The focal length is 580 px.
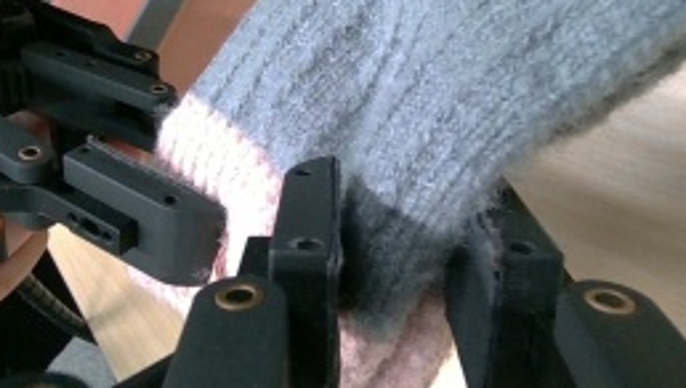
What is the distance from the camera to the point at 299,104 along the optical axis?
12.1 centimetres

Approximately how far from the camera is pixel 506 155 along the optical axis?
8.4cm

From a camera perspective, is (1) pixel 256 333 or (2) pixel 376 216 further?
(2) pixel 376 216

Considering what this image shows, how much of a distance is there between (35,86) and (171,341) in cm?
17.7

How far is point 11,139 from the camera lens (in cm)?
13.6

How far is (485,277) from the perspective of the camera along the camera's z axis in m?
0.078

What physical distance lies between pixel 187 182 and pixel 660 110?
0.487ft

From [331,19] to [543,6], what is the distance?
49 millimetres

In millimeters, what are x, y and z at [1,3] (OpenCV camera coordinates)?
(-110, -61, 179)

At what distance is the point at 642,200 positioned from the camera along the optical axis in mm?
180

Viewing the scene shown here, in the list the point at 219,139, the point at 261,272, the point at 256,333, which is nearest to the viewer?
the point at 256,333

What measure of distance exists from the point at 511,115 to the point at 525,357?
0.033m

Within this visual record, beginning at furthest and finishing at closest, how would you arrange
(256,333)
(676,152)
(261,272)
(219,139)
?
(676,152)
(219,139)
(261,272)
(256,333)

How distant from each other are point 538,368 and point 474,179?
0.027 meters

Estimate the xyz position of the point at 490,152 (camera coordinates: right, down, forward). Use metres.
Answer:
(0.021, -0.006, 0.084)

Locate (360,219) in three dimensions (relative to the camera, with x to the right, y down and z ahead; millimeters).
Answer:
(3, 4, 99)

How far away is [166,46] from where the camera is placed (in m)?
0.267

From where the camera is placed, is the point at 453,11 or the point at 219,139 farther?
the point at 219,139

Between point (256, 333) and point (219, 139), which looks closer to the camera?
point (256, 333)

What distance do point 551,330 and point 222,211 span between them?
0.248 ft

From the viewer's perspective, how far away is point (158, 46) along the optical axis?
26.4 centimetres

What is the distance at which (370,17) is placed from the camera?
0.378 ft

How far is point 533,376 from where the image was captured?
0.255ft
